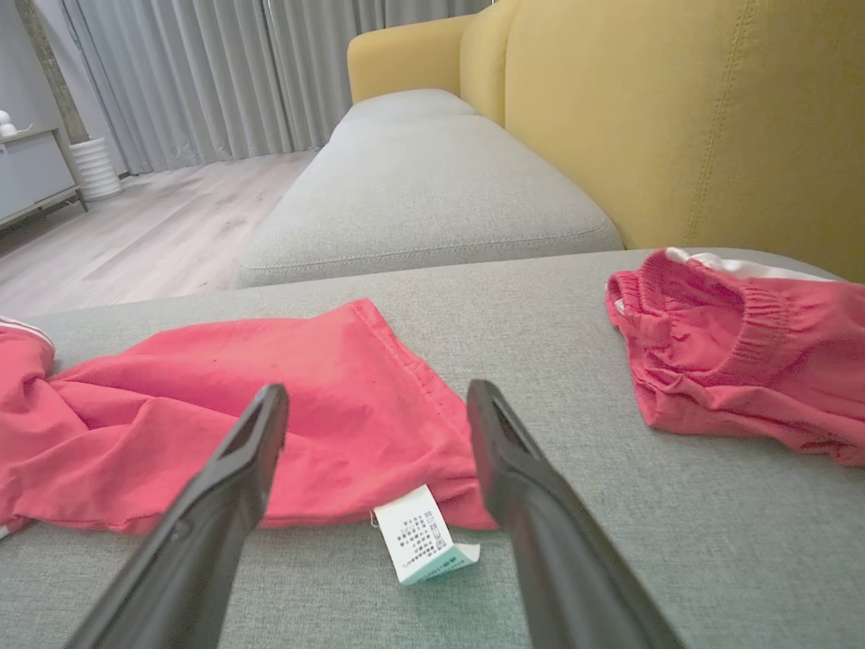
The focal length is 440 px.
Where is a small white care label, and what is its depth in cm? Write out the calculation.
Pixel: (421, 532)
Endpoints: (411, 491), (442, 574)
Apparent span = √((442 − 411)² + (574 − 491)²) = 89 px
Actual span ≈ 3.5 cm
Distance = focal length × actual span ÷ apparent span = 440 × 3.5 ÷ 89 = 17.3 cm
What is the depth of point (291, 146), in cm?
350.9
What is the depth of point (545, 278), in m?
0.383
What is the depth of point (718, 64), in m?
0.426
